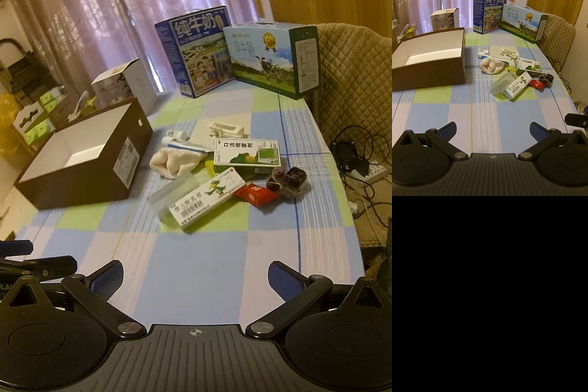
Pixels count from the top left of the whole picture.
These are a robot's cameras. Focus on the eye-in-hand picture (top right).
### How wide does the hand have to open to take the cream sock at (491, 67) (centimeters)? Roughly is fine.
About 8 cm

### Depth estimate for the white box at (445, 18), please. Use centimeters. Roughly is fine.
About 44 cm

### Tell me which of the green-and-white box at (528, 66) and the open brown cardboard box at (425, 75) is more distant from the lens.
The green-and-white box

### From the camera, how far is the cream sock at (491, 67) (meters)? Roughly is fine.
About 0.39 m

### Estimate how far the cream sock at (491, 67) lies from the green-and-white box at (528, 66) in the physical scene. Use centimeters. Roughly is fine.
About 13 cm

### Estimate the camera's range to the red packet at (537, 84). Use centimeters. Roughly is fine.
About 37 cm

